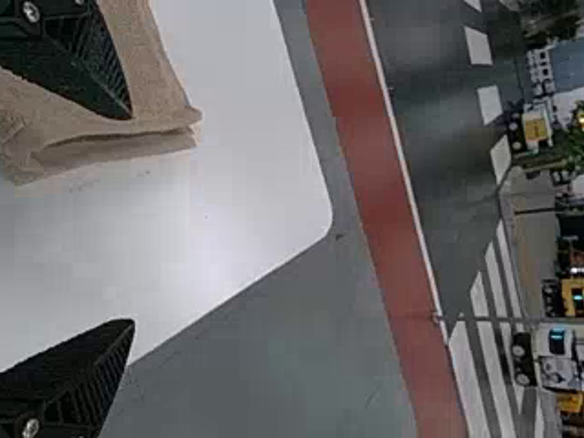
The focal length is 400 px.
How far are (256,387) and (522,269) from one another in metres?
6.455

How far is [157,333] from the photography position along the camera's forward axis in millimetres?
325

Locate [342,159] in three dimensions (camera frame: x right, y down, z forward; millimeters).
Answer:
(289, -342, 2283)

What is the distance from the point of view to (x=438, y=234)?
3.546 meters

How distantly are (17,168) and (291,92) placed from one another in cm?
34.5

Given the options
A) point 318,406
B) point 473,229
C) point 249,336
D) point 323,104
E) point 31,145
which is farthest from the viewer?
point 473,229

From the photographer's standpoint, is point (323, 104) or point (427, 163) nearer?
point (323, 104)

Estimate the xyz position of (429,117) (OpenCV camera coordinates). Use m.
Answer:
(1.332, -0.980, 3.820)

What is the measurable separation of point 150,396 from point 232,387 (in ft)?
1.100

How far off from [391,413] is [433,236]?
159.4 centimetres

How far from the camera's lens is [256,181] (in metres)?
0.441

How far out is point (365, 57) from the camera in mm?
2762

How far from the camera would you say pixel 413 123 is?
3.399 m

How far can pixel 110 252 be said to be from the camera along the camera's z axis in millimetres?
303

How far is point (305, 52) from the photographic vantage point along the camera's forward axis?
2.118m

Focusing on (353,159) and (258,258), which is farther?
(353,159)

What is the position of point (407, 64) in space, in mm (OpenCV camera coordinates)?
(1025, -1365, 3488)

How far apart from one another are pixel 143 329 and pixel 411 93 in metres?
3.572

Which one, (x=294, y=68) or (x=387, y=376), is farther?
(x=387, y=376)

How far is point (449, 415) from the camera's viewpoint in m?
3.147

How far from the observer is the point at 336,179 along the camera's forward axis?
2.200m

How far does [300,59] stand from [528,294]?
21.078 ft

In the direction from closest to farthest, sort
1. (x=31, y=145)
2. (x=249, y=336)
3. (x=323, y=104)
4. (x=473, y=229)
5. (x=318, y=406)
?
(x=31, y=145) → (x=249, y=336) → (x=318, y=406) → (x=323, y=104) → (x=473, y=229)
